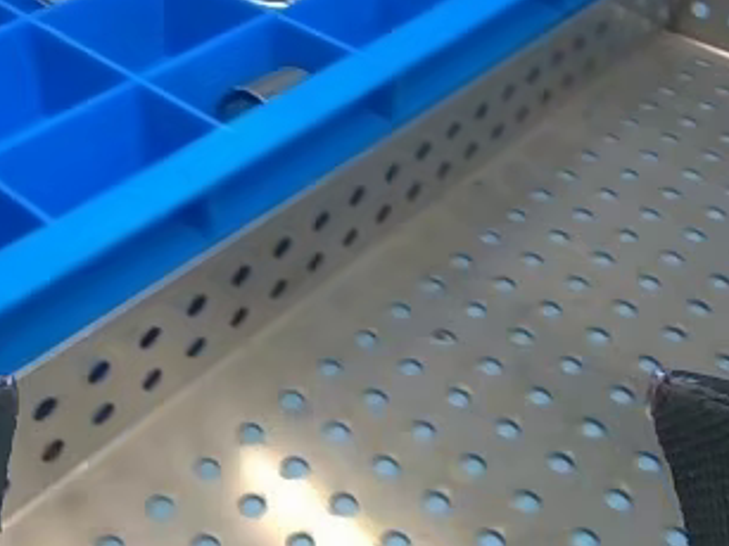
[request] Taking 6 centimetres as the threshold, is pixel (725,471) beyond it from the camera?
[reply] Yep.
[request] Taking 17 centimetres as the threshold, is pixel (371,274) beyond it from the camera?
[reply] Yep.
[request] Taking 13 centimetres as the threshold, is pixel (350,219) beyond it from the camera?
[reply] Yep.
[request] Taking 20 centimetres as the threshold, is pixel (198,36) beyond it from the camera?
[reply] Yep.
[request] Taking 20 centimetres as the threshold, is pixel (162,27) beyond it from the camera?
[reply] Yep.
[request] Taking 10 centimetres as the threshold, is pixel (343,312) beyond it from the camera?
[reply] Yep.
